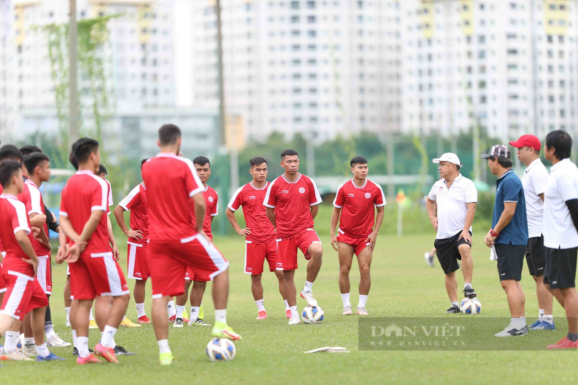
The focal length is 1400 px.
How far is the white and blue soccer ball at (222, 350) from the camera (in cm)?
1390.6
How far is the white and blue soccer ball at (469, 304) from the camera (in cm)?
2015.6
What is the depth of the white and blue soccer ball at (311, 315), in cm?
1914.1
